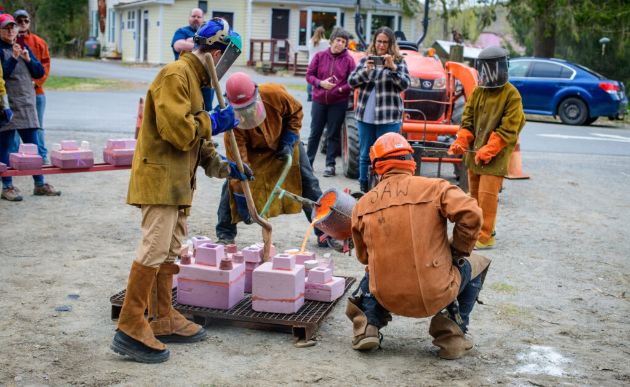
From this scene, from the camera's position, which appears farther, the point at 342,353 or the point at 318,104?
the point at 318,104

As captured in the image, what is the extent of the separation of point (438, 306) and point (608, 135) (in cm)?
1320

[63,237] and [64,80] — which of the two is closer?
[63,237]

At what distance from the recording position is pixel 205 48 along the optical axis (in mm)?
3527

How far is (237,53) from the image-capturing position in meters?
3.64

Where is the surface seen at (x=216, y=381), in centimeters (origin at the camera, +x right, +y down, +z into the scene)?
(-53, 100, 333)

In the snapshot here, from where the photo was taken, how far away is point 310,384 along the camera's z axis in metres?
3.32

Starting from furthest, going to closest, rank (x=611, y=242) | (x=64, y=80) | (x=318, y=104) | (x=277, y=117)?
(x=64, y=80) > (x=318, y=104) > (x=611, y=242) > (x=277, y=117)

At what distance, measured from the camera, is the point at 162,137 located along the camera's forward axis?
3.39 metres

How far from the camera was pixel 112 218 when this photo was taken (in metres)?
6.58

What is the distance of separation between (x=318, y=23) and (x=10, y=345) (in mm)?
28803

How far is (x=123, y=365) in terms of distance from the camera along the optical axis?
347 centimetres

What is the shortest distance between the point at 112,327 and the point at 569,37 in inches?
889

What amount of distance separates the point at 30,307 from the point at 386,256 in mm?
2462

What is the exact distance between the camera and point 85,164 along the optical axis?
5719mm

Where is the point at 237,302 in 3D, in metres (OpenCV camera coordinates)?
(-0.53, 0.75, 4.28)

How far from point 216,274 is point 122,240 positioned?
2.12 metres

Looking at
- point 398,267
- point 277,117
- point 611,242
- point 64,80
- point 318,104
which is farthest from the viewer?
point 64,80

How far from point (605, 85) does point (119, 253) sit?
1413 cm

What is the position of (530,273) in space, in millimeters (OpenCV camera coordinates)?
(1854, 689, 5375)

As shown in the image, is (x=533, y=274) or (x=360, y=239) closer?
(x=360, y=239)

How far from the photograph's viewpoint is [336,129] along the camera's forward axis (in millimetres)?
8812

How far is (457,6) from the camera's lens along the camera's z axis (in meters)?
27.5
